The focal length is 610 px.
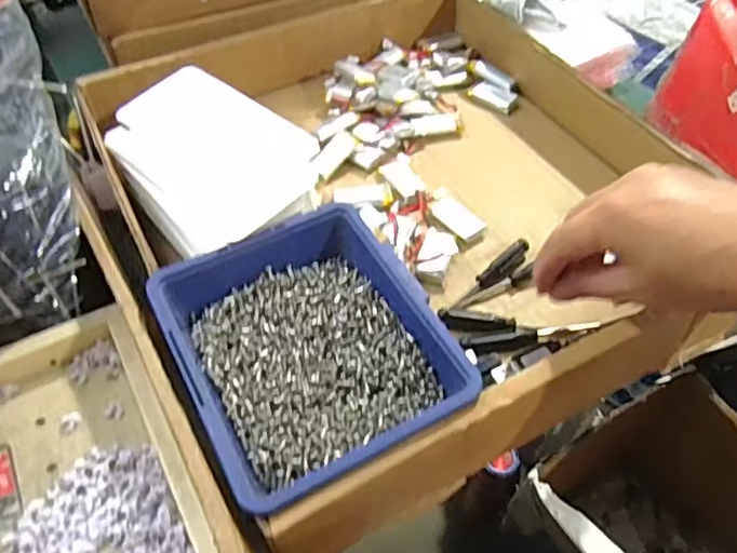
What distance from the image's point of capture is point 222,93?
1.425ft

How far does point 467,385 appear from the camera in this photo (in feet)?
0.95

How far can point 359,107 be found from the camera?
1.621ft

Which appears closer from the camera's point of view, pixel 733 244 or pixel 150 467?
pixel 733 244

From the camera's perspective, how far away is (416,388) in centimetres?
30.6

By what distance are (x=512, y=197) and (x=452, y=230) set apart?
0.06 m

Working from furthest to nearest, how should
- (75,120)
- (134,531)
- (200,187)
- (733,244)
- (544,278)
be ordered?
(75,120) > (200,187) > (544,278) > (134,531) > (733,244)

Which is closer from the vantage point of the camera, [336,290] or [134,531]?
[134,531]

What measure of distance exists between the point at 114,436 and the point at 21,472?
0.05m

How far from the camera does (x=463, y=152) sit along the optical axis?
0.48 metres

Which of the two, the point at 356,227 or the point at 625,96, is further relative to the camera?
the point at 625,96

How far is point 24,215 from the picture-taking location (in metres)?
0.33

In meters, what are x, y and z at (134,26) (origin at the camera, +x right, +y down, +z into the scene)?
(-0.186, -0.199, 0.488)

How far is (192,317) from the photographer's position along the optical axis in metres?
0.34

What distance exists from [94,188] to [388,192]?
0.21 meters

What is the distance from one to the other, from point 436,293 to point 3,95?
0.26m

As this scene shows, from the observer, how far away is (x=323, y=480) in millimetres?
269

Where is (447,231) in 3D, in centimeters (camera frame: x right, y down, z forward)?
(5.4, -3.1, 42.0)

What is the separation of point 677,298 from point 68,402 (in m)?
0.32

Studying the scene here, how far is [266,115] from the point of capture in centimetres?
41.4

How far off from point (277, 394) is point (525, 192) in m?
0.25

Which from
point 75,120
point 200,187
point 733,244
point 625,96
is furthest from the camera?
point 625,96

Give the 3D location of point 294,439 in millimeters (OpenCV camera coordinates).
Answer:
(-35, 77, 290)
